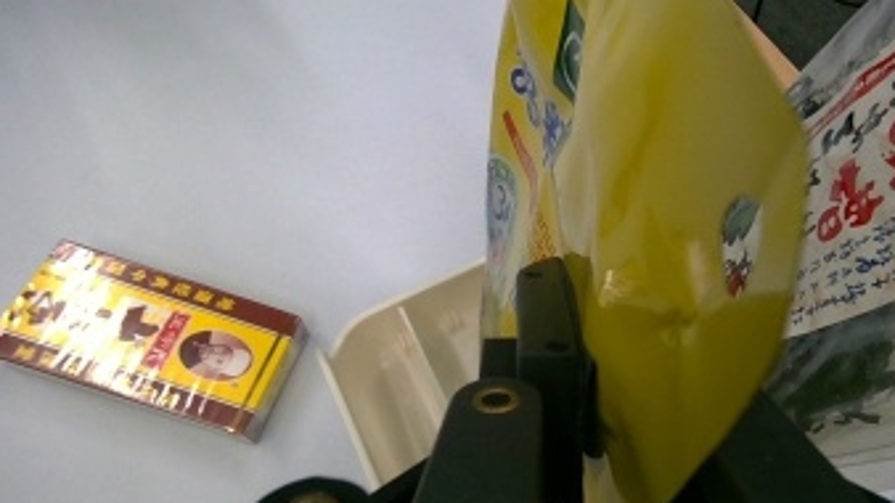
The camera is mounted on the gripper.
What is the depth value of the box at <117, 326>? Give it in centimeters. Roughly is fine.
26 cm or so.
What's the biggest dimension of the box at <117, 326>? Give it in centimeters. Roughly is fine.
12 cm end to end.
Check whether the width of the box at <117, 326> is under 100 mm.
yes
